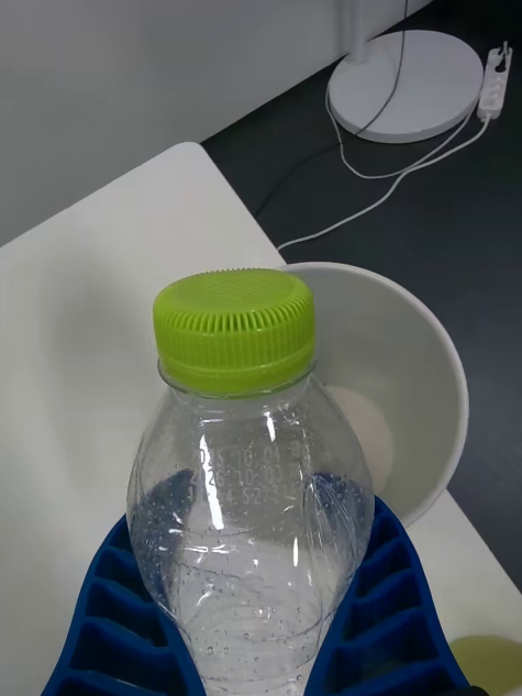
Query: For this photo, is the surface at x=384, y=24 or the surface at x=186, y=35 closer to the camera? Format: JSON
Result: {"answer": "surface at x=186, y=35"}
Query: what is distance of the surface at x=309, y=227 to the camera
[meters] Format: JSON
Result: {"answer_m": 1.54}
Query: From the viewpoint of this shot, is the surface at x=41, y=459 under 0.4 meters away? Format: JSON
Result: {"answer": false}
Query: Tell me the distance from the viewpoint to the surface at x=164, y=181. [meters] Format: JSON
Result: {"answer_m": 0.72}
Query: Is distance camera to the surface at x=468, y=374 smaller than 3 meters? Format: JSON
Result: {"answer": true}
